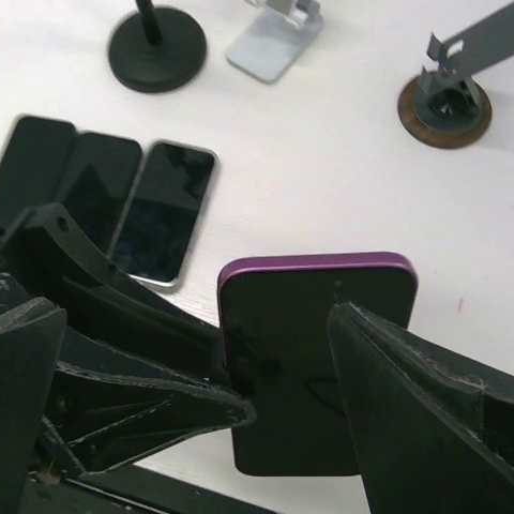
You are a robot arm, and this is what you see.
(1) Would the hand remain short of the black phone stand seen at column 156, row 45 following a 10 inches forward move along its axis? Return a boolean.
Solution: True
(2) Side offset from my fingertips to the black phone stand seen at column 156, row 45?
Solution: Left 49 millimeters
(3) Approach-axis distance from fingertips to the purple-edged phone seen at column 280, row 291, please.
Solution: 12 millimeters
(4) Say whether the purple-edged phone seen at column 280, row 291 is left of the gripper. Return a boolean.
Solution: False
